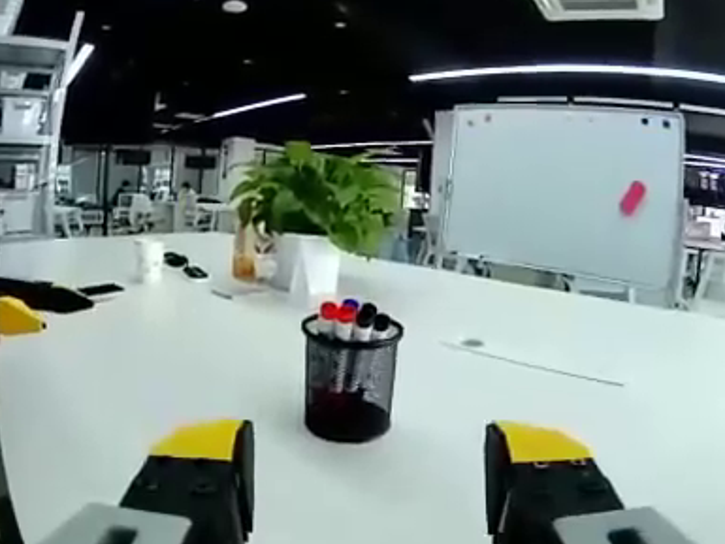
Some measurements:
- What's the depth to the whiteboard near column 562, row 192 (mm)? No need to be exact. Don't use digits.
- one thousand two hundred thirty-seven millimetres
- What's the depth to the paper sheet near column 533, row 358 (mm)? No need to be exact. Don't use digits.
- five hundred forty-five millimetres
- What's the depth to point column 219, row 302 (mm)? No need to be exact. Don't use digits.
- seven hundred forty millimetres
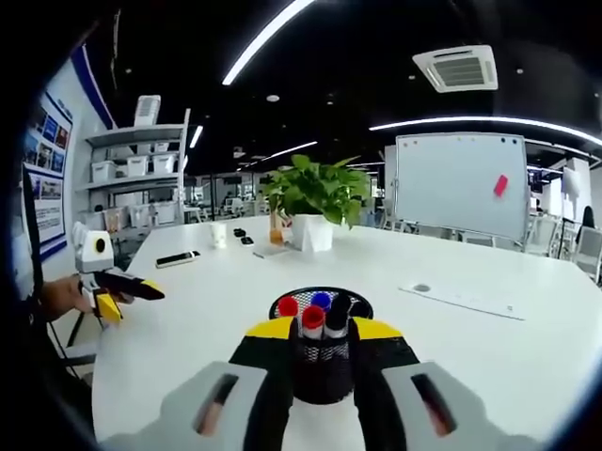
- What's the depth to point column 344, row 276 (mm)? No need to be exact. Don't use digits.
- four hundred seventy-five millimetres
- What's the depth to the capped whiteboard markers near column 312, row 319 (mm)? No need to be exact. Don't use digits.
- one hundred nineteen millimetres
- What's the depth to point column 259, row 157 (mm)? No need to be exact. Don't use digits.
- five thousand twenty-one millimetres
